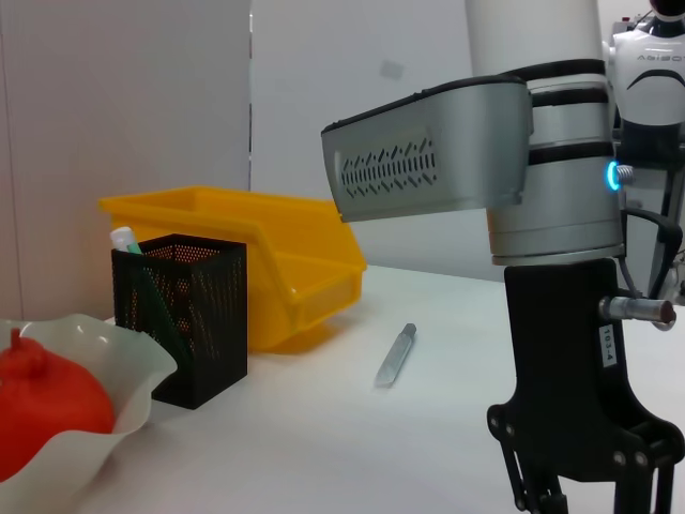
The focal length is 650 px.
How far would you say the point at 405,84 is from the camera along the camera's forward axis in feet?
2.784

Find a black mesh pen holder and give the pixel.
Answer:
(186, 316)

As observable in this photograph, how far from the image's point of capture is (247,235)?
1.752ft

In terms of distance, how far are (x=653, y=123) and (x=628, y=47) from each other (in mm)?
260

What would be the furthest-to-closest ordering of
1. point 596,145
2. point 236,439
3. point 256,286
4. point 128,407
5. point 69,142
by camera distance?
point 69,142, point 256,286, point 236,439, point 128,407, point 596,145

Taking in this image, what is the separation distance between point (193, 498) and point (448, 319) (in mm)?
378

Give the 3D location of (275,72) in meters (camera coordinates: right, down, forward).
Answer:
(-0.081, -0.253, 0.885)

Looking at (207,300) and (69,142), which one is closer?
(207,300)

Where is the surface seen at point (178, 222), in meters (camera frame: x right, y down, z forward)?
(-0.138, -0.033, 0.571)

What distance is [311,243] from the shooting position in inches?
25.90

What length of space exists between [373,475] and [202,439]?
0.115 meters

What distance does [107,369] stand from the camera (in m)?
0.447

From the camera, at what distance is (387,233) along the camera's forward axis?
2.967ft

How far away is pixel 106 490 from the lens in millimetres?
370

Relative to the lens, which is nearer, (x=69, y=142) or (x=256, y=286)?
(x=256, y=286)

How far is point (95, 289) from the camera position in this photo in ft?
2.218

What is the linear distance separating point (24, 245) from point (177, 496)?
323 mm

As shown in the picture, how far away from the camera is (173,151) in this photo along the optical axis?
2.502 feet
